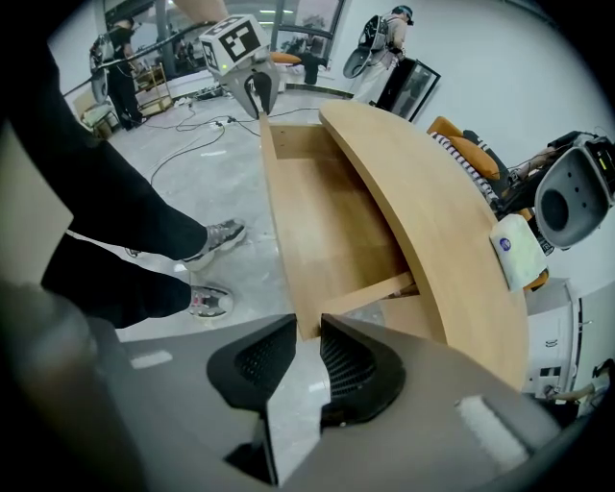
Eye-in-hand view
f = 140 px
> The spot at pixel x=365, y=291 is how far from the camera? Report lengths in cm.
13.4 cm
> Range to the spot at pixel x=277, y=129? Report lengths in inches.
9.7 in
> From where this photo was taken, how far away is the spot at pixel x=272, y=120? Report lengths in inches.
40.5 in
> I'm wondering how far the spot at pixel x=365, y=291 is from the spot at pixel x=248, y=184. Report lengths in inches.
29.1 in
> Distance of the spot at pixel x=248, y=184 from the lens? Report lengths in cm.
67.3 cm
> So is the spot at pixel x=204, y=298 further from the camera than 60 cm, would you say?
no
